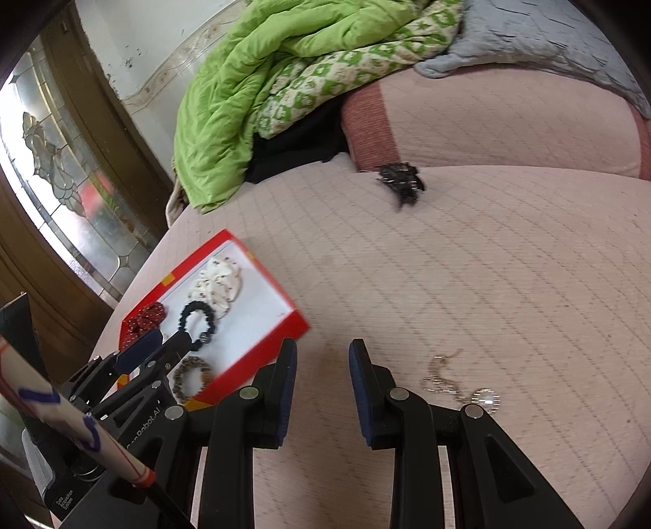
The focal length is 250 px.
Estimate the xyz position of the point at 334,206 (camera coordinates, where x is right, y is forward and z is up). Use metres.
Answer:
(0.021, 0.380, 0.118)

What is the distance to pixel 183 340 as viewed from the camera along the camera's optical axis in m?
0.174

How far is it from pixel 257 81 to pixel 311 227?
1.325 feet

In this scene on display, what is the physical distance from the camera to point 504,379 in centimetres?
14.2

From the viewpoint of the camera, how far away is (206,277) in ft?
0.961

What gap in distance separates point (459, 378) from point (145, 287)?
585 millimetres

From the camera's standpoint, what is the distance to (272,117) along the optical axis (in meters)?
0.447

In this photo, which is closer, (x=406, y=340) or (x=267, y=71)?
(x=406, y=340)

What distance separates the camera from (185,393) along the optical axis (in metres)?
0.221

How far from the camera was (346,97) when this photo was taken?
0.397 m

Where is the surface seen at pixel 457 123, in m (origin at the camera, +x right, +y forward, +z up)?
(0.236, 0.323, 0.275)

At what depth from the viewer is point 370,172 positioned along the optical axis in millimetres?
437

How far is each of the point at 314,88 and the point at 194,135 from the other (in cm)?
32.2

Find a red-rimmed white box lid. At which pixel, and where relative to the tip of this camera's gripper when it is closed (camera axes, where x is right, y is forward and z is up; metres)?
(261, 326), offset (-0.064, 0.126, -0.010)

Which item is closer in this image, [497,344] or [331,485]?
[331,485]

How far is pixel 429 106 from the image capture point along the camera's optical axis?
12.83 inches

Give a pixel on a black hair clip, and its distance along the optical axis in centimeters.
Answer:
(401, 181), 30.2 centimeters

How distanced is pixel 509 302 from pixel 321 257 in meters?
0.219
